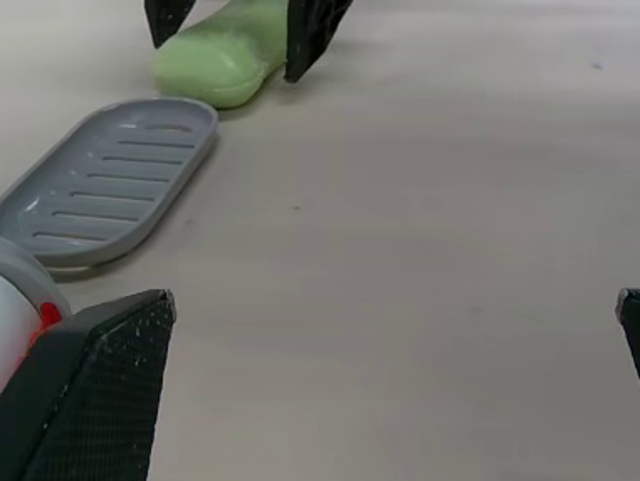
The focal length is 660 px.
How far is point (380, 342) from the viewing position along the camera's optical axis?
0.155 m

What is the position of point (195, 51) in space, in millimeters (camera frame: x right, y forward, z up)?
(-48, 260, 73)

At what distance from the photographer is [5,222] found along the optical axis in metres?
0.209

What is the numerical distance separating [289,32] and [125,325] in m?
0.200

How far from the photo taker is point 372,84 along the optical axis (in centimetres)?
27.0

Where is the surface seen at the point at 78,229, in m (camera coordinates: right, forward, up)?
(-0.074, 0.204, 0.003)

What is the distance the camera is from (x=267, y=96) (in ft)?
0.887

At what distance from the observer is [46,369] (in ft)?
0.229

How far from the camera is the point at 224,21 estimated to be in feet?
0.890

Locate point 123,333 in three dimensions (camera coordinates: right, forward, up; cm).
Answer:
(-2.4, 8.1, -1.1)

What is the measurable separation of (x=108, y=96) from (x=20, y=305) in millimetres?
161

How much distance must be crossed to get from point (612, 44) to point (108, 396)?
0.279m

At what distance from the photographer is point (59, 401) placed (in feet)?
0.214

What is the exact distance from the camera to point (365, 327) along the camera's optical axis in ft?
0.524

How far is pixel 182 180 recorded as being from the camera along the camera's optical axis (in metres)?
0.219

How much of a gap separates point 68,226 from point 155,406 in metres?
0.129
